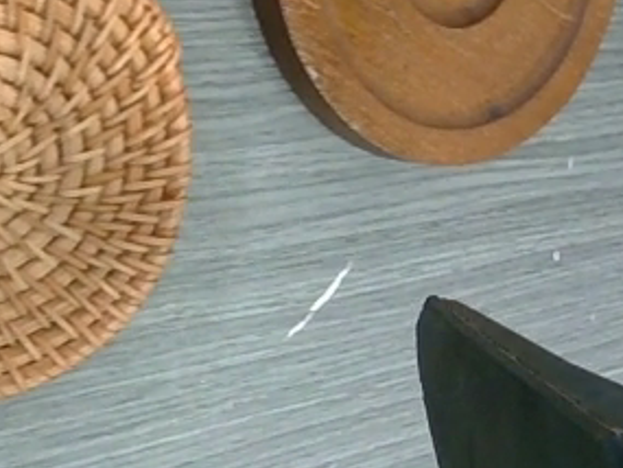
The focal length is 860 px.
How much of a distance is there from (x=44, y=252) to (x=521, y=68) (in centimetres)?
13.0

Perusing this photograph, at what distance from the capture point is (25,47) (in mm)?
157

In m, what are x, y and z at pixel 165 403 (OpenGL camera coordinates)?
(-0.034, -0.039, -0.196)

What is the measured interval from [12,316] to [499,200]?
0.452ft

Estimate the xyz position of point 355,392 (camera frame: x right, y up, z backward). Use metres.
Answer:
(0.011, -0.041, -0.228)

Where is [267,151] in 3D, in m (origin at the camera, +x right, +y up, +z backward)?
(-0.010, 0.019, -0.199)

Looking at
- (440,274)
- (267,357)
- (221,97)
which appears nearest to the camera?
(221,97)

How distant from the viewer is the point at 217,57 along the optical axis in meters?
0.187

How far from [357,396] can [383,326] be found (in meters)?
0.019

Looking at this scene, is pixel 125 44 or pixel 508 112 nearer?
pixel 125 44

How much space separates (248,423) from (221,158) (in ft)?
0.216

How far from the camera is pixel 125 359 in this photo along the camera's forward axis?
188mm

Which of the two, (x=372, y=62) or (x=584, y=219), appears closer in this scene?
(x=372, y=62)

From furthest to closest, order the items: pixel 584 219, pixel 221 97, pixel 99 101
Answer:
pixel 584 219 > pixel 221 97 > pixel 99 101

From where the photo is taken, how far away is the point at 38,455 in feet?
0.591

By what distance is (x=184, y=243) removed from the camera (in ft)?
0.627

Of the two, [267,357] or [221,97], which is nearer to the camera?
[221,97]

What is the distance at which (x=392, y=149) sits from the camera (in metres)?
0.205

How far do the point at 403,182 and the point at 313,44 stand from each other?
51mm

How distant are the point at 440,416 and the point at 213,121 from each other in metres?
0.084

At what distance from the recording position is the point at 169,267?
19.0 cm

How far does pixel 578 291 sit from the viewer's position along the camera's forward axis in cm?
27.0

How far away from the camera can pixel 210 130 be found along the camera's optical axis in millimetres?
189
